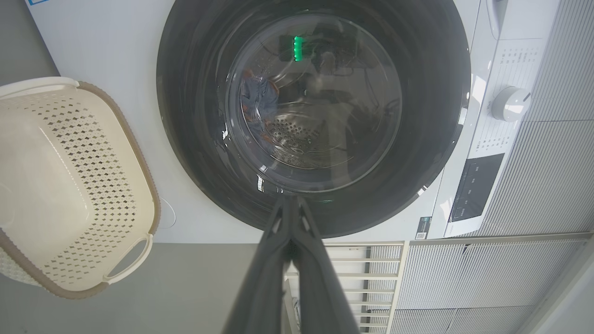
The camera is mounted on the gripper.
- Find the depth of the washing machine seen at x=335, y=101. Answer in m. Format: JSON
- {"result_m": 0.393}
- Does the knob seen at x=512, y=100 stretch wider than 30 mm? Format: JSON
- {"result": true}
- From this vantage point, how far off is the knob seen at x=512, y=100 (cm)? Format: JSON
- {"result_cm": 35.3}
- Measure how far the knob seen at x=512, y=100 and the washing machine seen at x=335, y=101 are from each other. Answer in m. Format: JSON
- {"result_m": 0.286}
